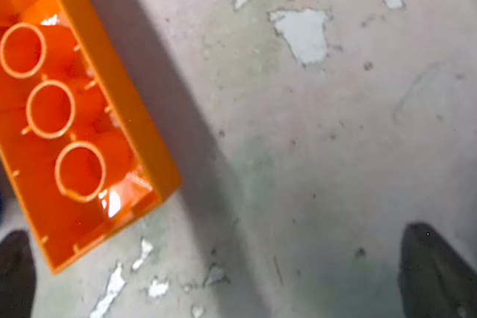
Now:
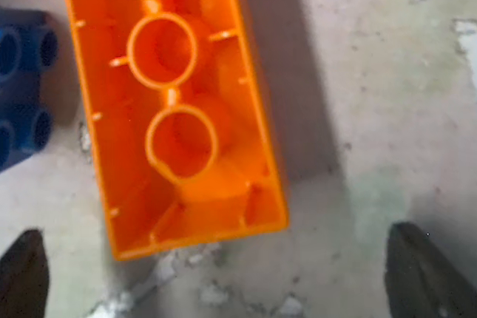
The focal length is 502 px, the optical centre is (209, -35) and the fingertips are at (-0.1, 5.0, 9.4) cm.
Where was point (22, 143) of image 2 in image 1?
out of view
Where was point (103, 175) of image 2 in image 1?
[30, 215]
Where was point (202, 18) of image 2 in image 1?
[85, 77]
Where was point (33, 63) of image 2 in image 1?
out of view
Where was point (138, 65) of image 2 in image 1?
[37, 126]
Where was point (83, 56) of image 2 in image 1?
out of view
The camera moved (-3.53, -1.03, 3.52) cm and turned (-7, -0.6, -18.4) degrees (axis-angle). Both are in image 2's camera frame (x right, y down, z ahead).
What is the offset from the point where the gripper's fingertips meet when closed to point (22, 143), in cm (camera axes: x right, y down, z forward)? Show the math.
In image 1: out of view, so can't triangulate
Estimated depth ≈ 10.4 cm
Right of the camera ≈ -3.9 cm
Down from the camera ≈ 3.5 cm
Offset = (right, down, depth) − fingertips = (-3.9, 3.5, 10.4) − (-0.1, 5.0, 9.4) = (-3.8, -1.5, 1.0) cm
Between the fingers? no
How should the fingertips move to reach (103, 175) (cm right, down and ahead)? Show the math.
In image 1: (30, 215)
Lens distortion: small
Corrected for the turn = (30, 215) rotated by (7, 0.6, 18.4) degrees = (-13, 79)
Shift in x = -13 − 103 = -116 px
Pixels from centre = -13 − 209 = -222 px
Depth = (focal length × move right − pixels from centre × move ahead) / shift = (502 × (-3.53) − (-222) × 3.52) / (-116) = (-1772.06 − (-781.44)) / (-116) = -990.62 / (-116) = 8.5 cm
Right of the camera ≈ -1.8 cm
Down from the camera ≈ 3.3 cm
Offset = (right, down, depth) − fingertips = (-1.8, 3.3, 8.5) − (-0.1, 5.0, 9.4) = (-1.7, -1.7, -0.9) cm
Between the fingers? no
